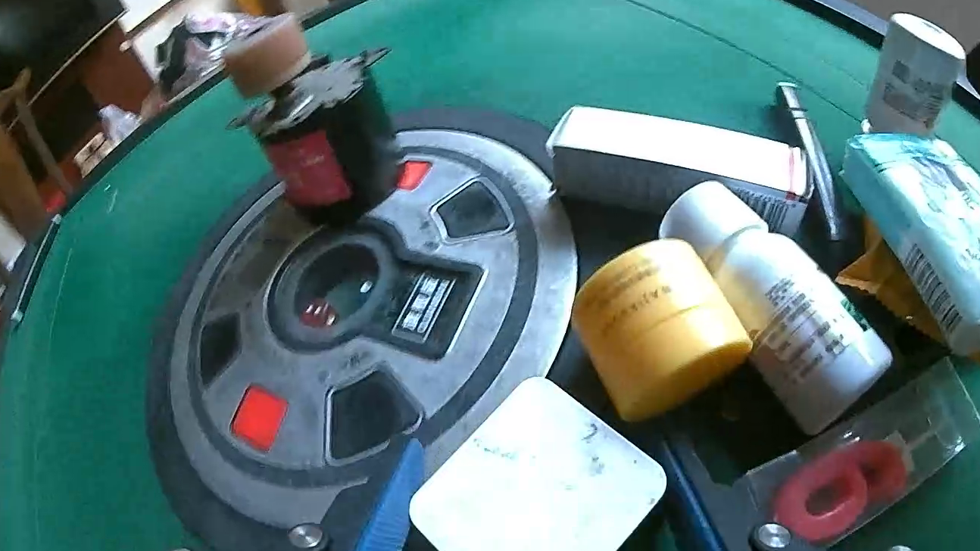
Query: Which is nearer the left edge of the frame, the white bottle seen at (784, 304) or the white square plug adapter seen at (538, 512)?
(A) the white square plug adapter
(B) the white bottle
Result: (A) the white square plug adapter
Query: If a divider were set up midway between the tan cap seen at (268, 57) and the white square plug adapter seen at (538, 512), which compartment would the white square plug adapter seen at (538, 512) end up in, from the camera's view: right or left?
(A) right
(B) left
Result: (A) right
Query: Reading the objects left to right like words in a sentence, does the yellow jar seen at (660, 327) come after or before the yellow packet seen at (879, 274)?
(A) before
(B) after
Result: (A) before
